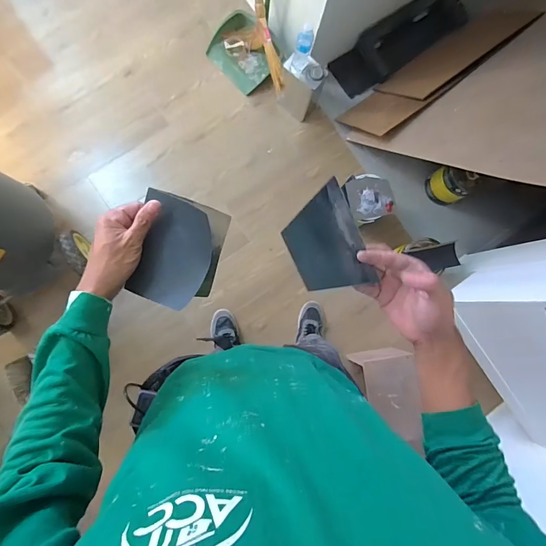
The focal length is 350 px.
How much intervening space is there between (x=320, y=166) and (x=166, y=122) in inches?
26.00

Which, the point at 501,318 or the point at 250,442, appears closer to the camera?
the point at 250,442

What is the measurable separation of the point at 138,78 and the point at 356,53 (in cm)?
91.4

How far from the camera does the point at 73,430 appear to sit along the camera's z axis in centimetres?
38.4

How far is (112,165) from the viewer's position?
4.756ft

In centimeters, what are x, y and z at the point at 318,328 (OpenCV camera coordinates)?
(18.1, 22.0, 141.3)

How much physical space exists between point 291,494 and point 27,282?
1.315 metres

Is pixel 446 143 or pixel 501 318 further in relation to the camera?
pixel 446 143

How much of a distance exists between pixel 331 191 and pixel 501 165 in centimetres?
114.6

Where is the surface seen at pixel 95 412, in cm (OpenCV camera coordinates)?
(-20.5, 16.2, 41.0)

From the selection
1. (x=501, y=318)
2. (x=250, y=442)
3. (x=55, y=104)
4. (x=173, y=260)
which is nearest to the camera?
(x=250, y=442)

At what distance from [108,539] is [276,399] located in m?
0.213

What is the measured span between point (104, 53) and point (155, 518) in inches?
68.07

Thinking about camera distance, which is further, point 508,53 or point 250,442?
point 508,53

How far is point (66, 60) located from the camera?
145.0 centimetres

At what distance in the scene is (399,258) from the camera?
43.7cm

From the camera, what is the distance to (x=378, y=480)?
0.917ft

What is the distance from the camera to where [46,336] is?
410mm

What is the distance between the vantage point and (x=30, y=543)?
28.5 cm

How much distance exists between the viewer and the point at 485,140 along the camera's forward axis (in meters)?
1.286

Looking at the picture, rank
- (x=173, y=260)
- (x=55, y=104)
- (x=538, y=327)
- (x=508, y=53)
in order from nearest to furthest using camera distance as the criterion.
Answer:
(x=173, y=260), (x=538, y=327), (x=508, y=53), (x=55, y=104)

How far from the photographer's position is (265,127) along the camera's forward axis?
1.484 meters

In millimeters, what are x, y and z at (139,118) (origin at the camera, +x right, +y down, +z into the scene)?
(-552, -639, 1465)
